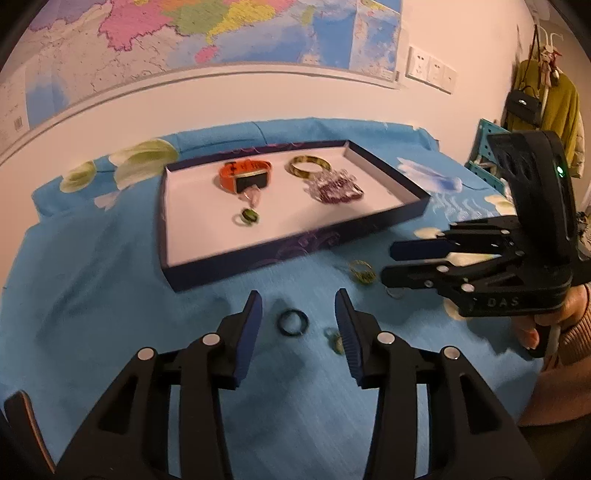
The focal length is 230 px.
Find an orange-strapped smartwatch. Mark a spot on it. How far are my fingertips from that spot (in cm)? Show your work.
Where the fingertips would meet: at (297, 297), depth ≈ 13.1 cm
Orange-strapped smartwatch: at (236, 175), depth ≈ 24.6 cm
Forward = object depth - fingertip depth = 24.6 - 13.1 = 11.5 cm
Right of the fingertips ≈ -6.8 cm
Down from the fingertips ≈ -10.5 cm
Straight-line distance = √(forward² + right² + down²) = √(11.5² + (-6.8)² + (-10.5)²) = 17.0 cm
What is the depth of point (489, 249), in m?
0.141
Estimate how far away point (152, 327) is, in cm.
13.3
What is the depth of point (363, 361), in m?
0.065
